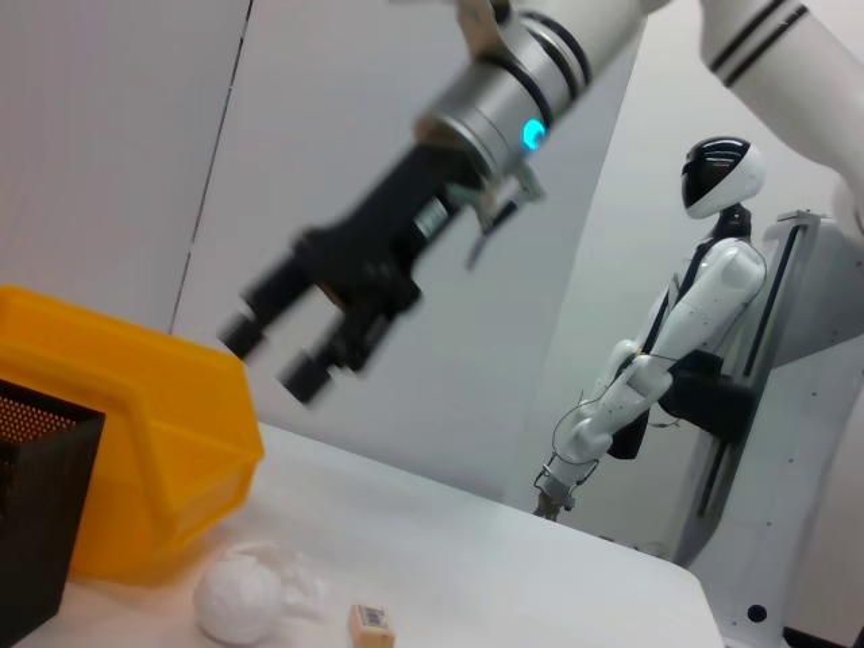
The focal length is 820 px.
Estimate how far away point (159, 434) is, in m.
0.59
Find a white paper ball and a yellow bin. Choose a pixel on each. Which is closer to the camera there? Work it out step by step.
White paper ball: pixel (238, 594), depth ≈ 45.7 cm
Yellow bin: pixel (181, 451), depth ≈ 58.6 cm
Comparison: 45.7 < 58.6
Closer to the camera: white paper ball
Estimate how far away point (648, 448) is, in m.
2.64
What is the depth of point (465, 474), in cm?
89.2
